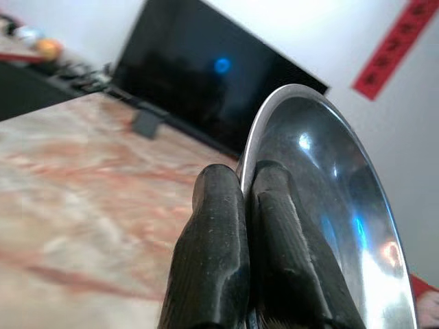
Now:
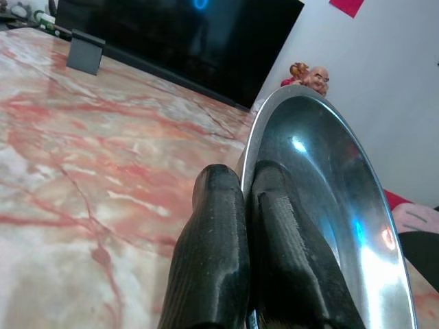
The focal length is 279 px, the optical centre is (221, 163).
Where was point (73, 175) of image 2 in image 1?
[156, 247]
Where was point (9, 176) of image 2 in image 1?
[111, 246]
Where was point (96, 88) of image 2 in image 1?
[156, 155]
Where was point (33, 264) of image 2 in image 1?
out of view
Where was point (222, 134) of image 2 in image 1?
hidden
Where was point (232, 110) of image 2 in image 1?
hidden
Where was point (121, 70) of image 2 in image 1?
[170, 136]
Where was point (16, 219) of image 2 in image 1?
[123, 291]
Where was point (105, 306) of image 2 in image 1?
out of view
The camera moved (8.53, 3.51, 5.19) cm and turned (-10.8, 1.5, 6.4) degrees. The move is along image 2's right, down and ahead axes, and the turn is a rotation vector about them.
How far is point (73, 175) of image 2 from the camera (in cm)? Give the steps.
Same point in image 1: (156, 247)
Lens distortion: small
With the camera's turn undone = (156, 247) rotated by (10.8, -1.5, -6.4) degrees = (158, 199)
Shift in x = 158 - 73 = 85 px
Pixels from centre = 158 - 221 = -63 px
Depth = (focal length * move right - pixels from centre * move ahead) / shift = (279 * 8.53 - (-63) * 5.19) / 85 = (2379.87 - (-326.97)) / 85 = 2706.84 / 85 = 31.8 cm
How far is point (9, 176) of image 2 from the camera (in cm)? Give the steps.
Same point in image 1: (111, 246)
Lens distortion: small
With the camera's turn undone = (111, 246) rotated by (10.8, -1.5, -6.4) degrees = (114, 203)
Shift in x = 114 - 9 = 105 px
Pixels from centre = 114 - 221 = -107 px
Depth = (focal length * move right - pixels from centre * move ahead) / shift = (279 * 8.53 - (-107) * 5.19) / 105 = (2379.87 - (-555.33)) / 105 = 2935.2 / 105 = 28.0 cm
